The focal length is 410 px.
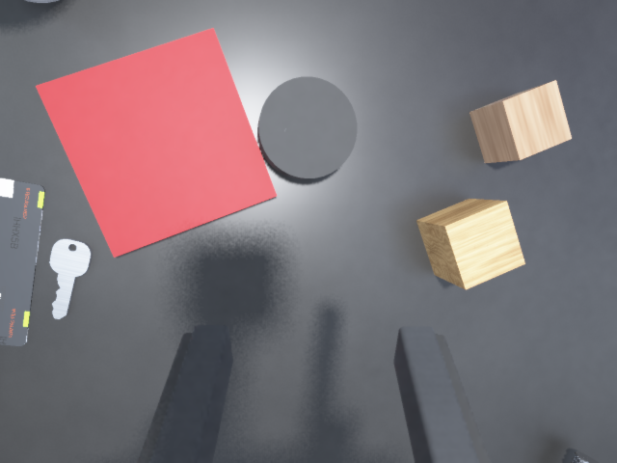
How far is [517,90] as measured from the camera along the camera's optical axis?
0.798 ft

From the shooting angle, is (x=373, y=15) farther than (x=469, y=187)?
No

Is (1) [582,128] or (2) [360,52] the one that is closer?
(2) [360,52]

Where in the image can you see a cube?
[471,241]

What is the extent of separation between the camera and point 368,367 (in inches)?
9.79

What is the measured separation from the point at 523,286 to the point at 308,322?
138 mm

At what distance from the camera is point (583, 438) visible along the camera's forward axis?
0.279m

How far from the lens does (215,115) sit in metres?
0.211

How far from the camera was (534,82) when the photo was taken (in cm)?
24.4

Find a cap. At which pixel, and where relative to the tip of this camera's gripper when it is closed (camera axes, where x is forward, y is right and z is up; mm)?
[307,128], offset (111, -2, 77)

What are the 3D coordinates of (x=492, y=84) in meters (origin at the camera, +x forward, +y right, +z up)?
(0.240, 0.108, 0.086)

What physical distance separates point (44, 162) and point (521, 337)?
0.294 meters

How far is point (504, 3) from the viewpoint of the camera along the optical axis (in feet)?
0.775

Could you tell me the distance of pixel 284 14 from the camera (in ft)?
0.717

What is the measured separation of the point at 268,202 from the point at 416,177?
88 millimetres

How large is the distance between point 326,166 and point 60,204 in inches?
5.47

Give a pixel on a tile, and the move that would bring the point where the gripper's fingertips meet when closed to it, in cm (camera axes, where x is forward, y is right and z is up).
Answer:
(158, 141), offset (11.3, -7.7, 7.2)

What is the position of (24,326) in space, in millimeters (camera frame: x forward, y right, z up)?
(215, -149, -50)

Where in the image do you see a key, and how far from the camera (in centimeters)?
(68, 270), 21.3 centimeters

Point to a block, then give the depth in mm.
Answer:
(522, 124), 212 mm

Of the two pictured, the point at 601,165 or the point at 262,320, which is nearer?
the point at 262,320

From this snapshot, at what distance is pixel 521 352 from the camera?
264mm
